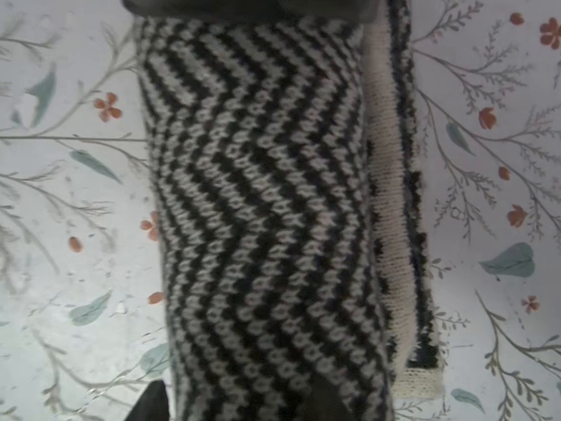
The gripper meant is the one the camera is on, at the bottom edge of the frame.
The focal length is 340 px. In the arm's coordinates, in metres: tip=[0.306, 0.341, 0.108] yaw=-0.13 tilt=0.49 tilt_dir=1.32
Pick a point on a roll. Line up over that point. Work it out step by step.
Roll: pixel (262, 178)
Where the gripper would land: (241, 395)
Offset right in the image ~ 0.007 m
Offset up in the image ~ 0.062 m
Image right, in the arm's axes = (cos(yaw), sin(yaw)) = (cos(-0.13), sin(-0.13)) = (0.992, -0.130)
Image up, in the arm's axes = (-sin(yaw), cos(yaw)) = (0.130, 0.992)
Move = offset right * image right + offset up * image up = 0.007 * (0.992, -0.130) + 0.062 * (0.130, 0.992) = (0.015, 0.061) m
New position = tip + move = (0.306, 0.341) + (0.015, 0.061) = (0.321, 0.402) m
Distance to move = sqrt(0.015**2 + 0.061**2) = 0.063 m
Already lined up (within 0.02 m)? 0.063 >= 0.02, so no
